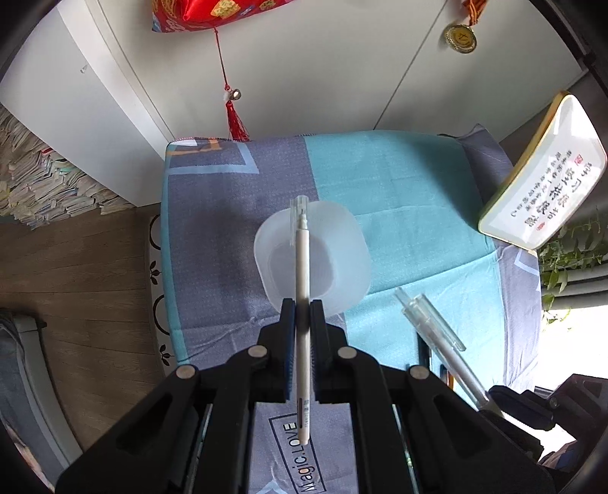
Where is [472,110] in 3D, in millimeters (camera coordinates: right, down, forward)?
(463, -380, 435)

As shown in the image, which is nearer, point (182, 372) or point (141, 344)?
point (182, 372)

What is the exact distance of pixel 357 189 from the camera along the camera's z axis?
0.821 feet

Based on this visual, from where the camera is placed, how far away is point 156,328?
66.7 cm

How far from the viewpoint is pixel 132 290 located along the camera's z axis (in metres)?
0.678

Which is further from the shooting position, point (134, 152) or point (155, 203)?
point (155, 203)

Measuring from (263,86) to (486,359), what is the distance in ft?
1.975

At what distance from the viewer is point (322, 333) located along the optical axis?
0.092m

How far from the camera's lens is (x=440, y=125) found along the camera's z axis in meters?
0.524

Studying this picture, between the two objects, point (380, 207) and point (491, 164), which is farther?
point (491, 164)

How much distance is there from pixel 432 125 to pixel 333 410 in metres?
0.704

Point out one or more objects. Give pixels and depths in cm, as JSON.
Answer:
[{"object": "slim white pen", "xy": [302, 289], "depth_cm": 12.2}, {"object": "tabletop", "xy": [410, 198], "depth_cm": 25.6}, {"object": "translucent cup", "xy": [342, 243], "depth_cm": 14.3}]

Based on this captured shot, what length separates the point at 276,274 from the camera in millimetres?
138

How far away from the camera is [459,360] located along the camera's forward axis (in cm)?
8.8

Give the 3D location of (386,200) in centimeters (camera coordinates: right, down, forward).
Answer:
(9.3, -5.5, 25.2)

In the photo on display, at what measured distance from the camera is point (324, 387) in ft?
0.221

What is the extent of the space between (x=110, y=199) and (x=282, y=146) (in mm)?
831

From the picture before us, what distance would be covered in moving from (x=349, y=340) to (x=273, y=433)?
0.139 metres
